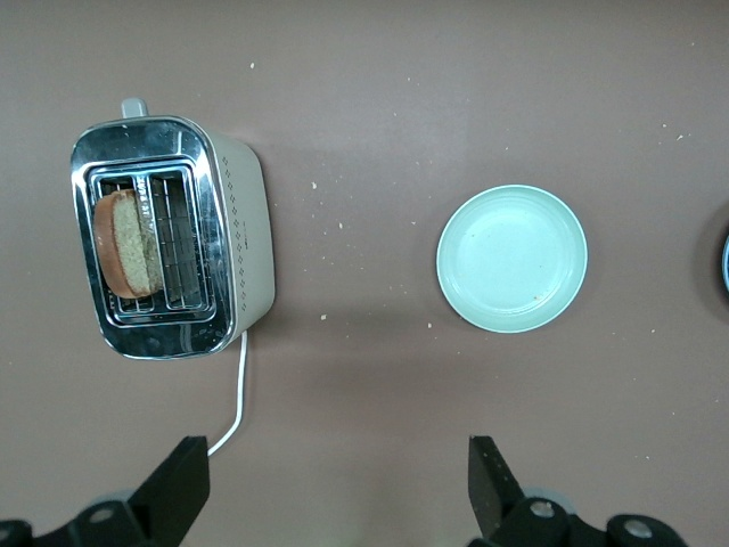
How far forward, along the gripper's axis, is the toaster at (245, 245) from the tips of the jaws? I need it in millimeters. Answer in JSON.
=> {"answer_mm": 341}
Am I to the right of the toaster at (245, 245), meaning I should slide left? Answer in JSON.
=> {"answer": true}
Please tell me how far I should go up or down in the end effector's frame to center on the toaster at (245, 245). I need it in millimeters. Answer in JSON. Use signs: + is up.
=> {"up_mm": 70}
